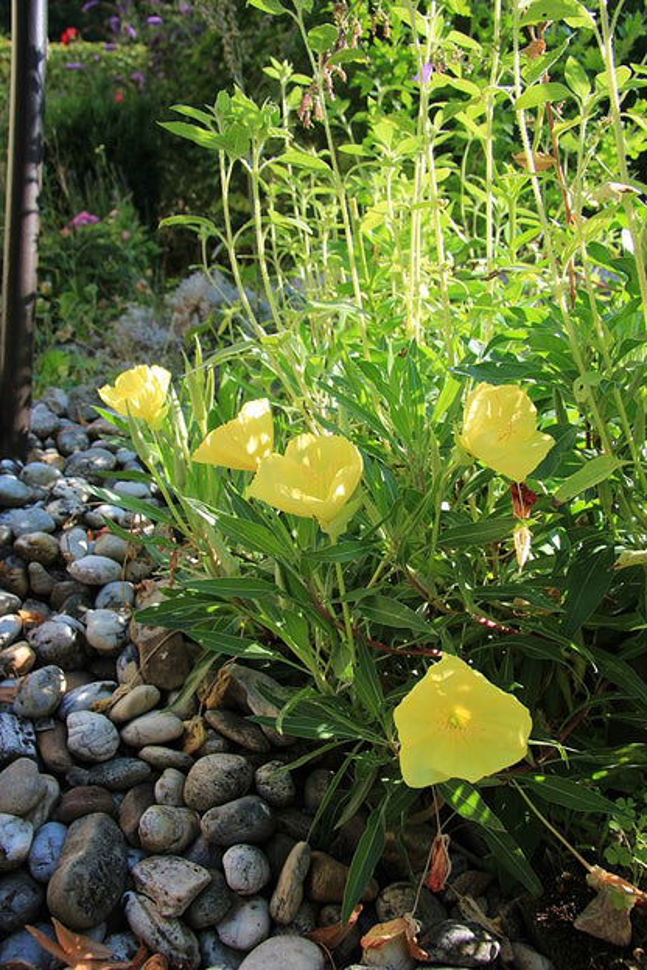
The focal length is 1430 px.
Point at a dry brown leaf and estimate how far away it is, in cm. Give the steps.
Position in the image: (610, 908)
Edges: (607, 942), (612, 872)
Apparent size = √((612 - 607)² + (942 - 872)²) = 70 px
Real size ≈ 4.4 cm
Depth = focal length × real size / apparent size = 1430 × 4.4 / 70 = 89.9 cm
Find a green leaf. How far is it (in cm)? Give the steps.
Position in the image: (364, 861)
Edges: (342, 922), (383, 804)
Apparent size = √((383 - 342)² + (922 - 804)²) = 125 px
Real size ≈ 7.8 cm
Depth = focal length × real size / apparent size = 1430 × 7.8 / 125 = 89.2 cm
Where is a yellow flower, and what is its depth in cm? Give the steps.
Position in the image: (458, 726)
Edges: (400, 737), (529, 714)
Apparent size = √((529 - 400)² + (737 - 714)²) = 131 px
Real size ≈ 7.2 cm
Depth = focal length × real size / apparent size = 1430 × 7.2 / 131 = 78.6 cm
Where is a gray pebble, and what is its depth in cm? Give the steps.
Position in the image: (89, 872)
Edges: (72, 928), (104, 815)
Apparent size = √((104 - 72)² + (928 - 815)²) = 117 px
Real size ≈ 7.7 cm
Depth = focal length × real size / apparent size = 1430 × 7.7 / 117 = 94.1 cm
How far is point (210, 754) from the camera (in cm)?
103.1
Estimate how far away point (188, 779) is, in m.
1.008
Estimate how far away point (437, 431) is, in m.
0.971
